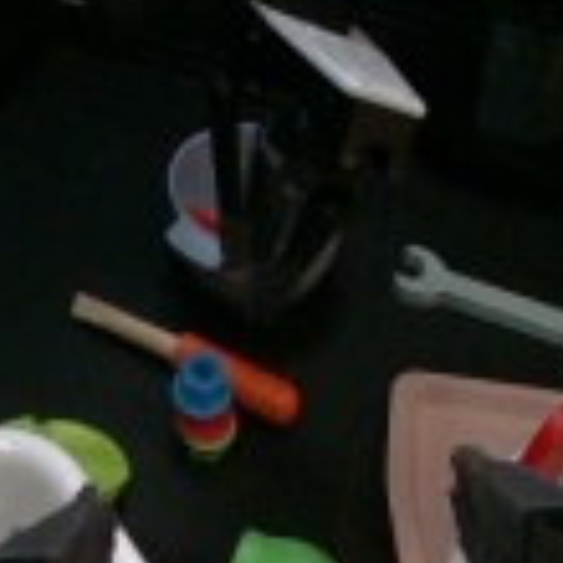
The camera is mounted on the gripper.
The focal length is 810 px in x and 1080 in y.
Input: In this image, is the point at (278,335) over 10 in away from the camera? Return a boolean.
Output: True
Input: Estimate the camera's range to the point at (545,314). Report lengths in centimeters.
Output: 61
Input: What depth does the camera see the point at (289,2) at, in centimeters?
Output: 35
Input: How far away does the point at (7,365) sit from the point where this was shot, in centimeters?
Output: 52
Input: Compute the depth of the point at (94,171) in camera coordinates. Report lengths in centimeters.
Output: 67
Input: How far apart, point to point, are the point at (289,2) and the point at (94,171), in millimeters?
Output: 352
